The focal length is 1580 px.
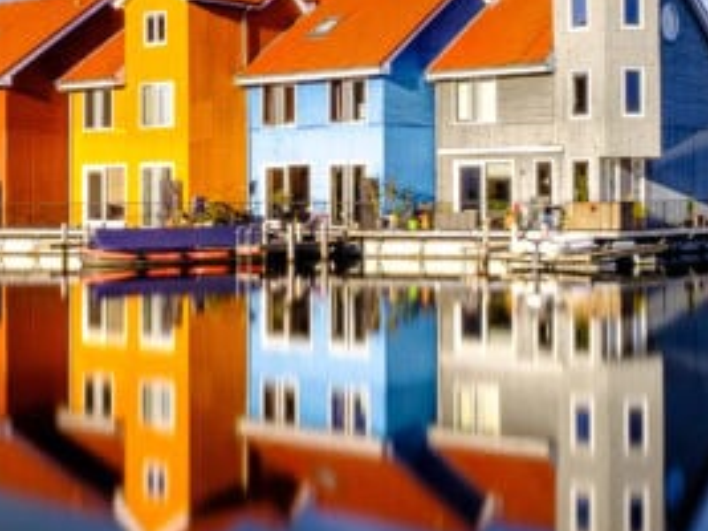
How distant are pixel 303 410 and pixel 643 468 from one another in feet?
15.4

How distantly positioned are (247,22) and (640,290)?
20.5 metres

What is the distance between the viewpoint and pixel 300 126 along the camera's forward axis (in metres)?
50.7

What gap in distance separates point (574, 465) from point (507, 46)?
1401 inches

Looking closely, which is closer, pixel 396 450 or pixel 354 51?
pixel 396 450

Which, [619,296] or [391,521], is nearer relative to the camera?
[391,521]

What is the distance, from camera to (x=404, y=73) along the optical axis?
49.3 meters

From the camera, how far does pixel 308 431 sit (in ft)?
54.8

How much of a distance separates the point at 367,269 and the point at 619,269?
23.1 feet

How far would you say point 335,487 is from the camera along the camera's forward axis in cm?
1379

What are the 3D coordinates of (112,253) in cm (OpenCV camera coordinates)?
(-675, -33, 4395)

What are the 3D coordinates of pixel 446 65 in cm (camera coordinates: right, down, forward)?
(285, -624, 4990)

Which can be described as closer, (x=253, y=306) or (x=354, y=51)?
(x=253, y=306)

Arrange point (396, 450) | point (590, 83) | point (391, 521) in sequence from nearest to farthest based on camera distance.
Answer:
point (391, 521) → point (396, 450) → point (590, 83)

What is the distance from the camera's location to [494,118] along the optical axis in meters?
49.3

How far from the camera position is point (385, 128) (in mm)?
48749

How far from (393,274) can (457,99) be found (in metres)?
8.03

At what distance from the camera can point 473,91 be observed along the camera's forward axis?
4968 cm

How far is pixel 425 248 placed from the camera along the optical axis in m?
45.9

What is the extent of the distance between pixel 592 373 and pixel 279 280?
20923mm

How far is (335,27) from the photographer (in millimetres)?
52139

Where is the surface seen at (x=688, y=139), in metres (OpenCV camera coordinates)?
(10.53, -4.02, 51.90)

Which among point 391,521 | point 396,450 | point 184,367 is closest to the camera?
point 391,521
